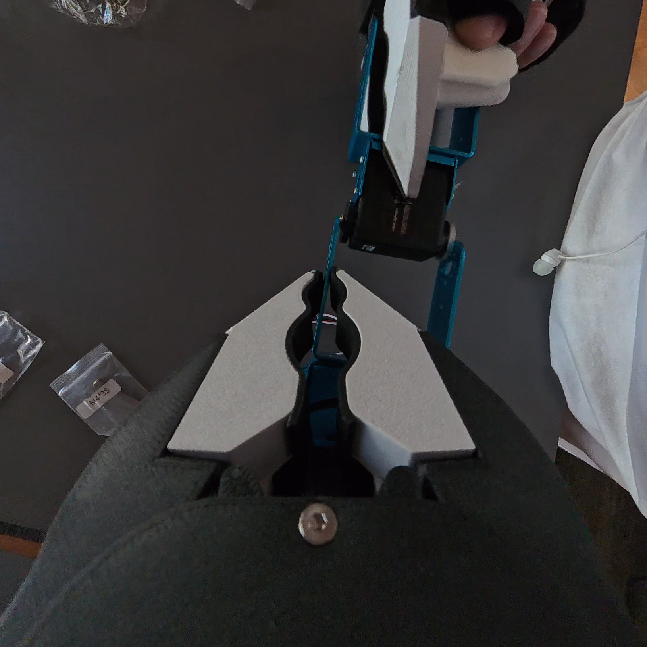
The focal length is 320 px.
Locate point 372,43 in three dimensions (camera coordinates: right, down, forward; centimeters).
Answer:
(2.4, -13.4, 14.3)

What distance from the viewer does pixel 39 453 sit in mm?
226

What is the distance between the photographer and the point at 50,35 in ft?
0.738

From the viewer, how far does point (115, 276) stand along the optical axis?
229mm

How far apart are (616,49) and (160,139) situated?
378mm

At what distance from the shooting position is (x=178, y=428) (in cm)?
7.1

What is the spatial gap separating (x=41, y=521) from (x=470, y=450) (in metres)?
0.289

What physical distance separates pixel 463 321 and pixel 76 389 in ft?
0.911

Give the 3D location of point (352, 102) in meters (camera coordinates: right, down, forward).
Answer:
(0.023, -0.173, 0.237)

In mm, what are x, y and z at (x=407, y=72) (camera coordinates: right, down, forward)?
(34, -101, 120)

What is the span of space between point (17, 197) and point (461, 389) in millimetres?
308

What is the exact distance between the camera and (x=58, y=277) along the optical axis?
22.6cm

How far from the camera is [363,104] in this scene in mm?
147

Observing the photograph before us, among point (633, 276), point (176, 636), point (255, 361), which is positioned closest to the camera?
point (176, 636)

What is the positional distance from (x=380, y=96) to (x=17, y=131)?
0.260 m

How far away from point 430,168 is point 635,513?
6.052ft

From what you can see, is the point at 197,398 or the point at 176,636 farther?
the point at 197,398

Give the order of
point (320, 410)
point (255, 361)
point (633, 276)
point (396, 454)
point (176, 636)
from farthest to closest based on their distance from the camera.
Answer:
1. point (633, 276)
2. point (320, 410)
3. point (255, 361)
4. point (396, 454)
5. point (176, 636)

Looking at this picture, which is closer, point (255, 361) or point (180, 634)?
point (180, 634)

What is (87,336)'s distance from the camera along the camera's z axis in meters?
0.228

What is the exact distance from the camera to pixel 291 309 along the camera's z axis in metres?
0.106

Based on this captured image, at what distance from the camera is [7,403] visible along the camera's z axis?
0.737ft
